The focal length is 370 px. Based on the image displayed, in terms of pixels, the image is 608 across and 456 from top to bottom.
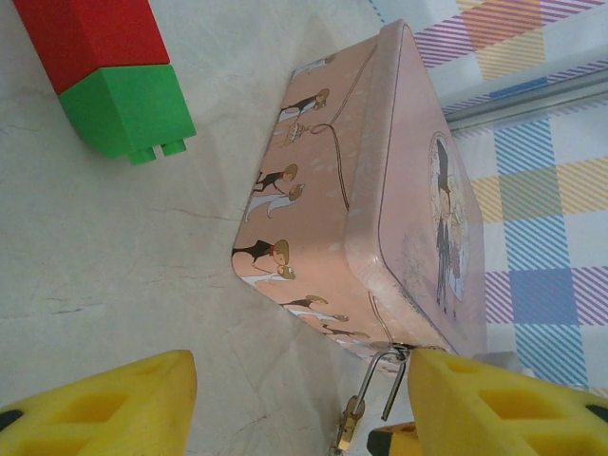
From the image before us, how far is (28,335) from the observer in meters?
0.12

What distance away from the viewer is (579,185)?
0.60 m

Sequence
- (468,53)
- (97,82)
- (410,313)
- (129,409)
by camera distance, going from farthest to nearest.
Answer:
1. (468,53)
2. (410,313)
3. (97,82)
4. (129,409)

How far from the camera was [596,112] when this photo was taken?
612 mm

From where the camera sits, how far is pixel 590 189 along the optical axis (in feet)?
1.95

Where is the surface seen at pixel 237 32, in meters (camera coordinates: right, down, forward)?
(-0.038, -0.122, 0.230)

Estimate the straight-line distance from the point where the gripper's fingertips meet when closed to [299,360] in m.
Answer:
0.16

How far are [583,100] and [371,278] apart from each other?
67.5 cm

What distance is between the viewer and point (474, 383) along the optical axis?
0.233 feet

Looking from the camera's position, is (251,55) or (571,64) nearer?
(251,55)

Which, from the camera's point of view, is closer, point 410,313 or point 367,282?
point 367,282

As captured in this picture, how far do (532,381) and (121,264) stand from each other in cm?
14.4

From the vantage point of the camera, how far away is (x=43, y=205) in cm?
13.1

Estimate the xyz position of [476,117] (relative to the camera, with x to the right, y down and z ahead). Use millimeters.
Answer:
(334, -210, 695)

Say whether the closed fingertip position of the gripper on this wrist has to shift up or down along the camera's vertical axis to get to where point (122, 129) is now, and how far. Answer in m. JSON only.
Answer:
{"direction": "up", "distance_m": 0.070}

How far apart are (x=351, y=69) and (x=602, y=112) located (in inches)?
23.87

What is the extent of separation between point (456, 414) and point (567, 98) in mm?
740

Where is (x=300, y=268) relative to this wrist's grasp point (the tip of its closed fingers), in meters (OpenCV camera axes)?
(0.000, -0.016, 0.088)

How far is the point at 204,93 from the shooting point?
0.20 meters

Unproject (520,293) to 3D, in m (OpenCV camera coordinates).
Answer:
(0.371, 0.107, 0.619)

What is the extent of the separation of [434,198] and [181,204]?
15.8cm

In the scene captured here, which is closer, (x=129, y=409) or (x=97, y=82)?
(x=129, y=409)

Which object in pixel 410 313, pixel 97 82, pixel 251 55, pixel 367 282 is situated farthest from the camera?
pixel 251 55

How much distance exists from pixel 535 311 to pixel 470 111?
0.37 metres

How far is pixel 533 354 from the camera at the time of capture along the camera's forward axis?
1.934 ft

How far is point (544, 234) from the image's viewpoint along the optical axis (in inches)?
24.31

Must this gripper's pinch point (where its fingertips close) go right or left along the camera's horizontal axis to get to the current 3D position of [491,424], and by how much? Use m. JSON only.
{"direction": "right", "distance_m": 0.030}
